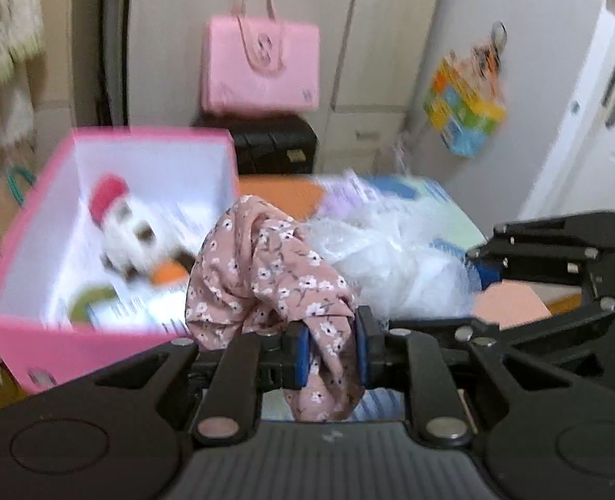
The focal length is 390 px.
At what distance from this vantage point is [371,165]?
1.536 metres

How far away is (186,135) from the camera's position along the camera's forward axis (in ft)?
1.423

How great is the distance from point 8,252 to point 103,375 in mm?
257

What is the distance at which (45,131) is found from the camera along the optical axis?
3.295 feet

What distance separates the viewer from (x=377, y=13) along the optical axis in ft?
3.581

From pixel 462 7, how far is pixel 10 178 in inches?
58.36

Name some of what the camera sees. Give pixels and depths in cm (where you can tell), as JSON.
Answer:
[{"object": "pink floral-print fabric scrunchie", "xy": [268, 282], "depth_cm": 14.4}, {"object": "red cap", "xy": [108, 196]}, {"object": "black case", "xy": [272, 144], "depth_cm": 101.7}, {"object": "pink handbag", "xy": [260, 66], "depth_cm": 96.1}]

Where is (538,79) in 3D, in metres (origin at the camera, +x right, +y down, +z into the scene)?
(0.630, -0.461, 0.854)

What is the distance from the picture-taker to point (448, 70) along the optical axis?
3.471 feet

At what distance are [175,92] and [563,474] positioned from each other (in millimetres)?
1173

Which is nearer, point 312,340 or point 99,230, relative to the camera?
point 312,340

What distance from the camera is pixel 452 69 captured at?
3.414ft

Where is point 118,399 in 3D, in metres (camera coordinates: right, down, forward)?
(-0.038, 0.030, 0.067)

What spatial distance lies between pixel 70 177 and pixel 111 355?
0.275m

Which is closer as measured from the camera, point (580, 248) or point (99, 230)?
point (580, 248)

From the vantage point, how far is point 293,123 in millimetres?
1068

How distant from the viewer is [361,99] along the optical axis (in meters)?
1.305

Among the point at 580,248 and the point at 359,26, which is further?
the point at 359,26
